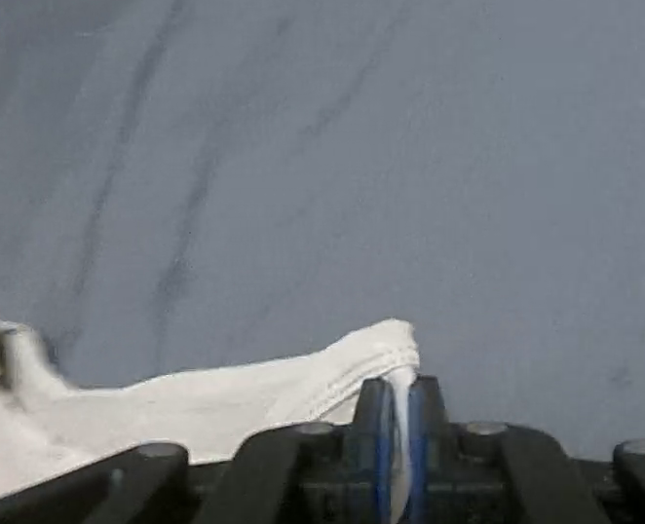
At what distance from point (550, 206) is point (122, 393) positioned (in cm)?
14.6

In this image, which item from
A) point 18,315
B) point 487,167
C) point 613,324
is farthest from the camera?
point 18,315

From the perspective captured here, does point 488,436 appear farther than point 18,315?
No

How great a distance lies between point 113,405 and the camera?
219 millimetres

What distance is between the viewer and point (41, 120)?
0.35 m

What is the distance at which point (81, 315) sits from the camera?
0.899ft

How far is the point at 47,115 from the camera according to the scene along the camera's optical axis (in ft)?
1.15

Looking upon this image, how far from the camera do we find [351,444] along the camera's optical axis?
104 mm

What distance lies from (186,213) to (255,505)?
0.21 meters

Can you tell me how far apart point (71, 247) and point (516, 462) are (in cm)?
24.5

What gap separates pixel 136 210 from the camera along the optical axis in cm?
28.9

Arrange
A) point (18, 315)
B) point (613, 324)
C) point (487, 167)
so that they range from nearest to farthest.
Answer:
point (613, 324) → point (487, 167) → point (18, 315)

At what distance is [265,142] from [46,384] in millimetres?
122

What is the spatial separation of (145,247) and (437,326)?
0.12 metres

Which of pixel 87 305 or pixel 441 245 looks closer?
pixel 441 245

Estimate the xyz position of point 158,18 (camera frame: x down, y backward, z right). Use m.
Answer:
(-0.123, -0.352, -0.086)

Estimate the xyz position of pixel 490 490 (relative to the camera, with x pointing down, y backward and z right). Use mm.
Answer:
(31, -92, 22)

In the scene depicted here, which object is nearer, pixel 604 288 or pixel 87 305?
pixel 604 288

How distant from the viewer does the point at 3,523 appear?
0.07 metres

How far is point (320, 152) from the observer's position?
264 mm

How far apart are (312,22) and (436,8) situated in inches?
2.22

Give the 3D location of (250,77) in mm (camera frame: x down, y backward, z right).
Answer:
(-78, -300, -31)

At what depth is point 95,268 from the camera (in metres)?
0.28
